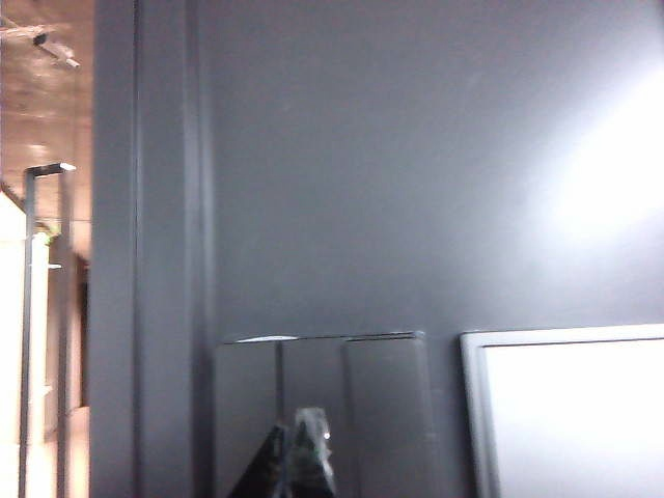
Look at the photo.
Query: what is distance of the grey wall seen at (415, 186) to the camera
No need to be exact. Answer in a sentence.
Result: Relative to the camera, the grey wall seen at (415, 186) sits at a depth of 22 cm.
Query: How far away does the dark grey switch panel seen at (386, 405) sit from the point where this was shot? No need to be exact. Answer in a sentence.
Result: The dark grey switch panel seen at (386, 405) appears at a camera distance of 18 cm.
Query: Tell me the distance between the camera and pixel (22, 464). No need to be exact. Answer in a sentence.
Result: The distance from the camera to pixel (22, 464) comes out to 131 cm.
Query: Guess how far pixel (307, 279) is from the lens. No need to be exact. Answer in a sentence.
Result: The z-distance from the camera to pixel (307, 279) is 22 cm.
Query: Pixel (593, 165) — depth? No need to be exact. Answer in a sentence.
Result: Pixel (593, 165) is at a depth of 21 cm.
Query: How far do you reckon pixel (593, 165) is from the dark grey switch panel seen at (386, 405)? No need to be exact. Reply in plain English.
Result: Straight-line distance, pixel (593, 165) to the dark grey switch panel seen at (386, 405): 14 cm.
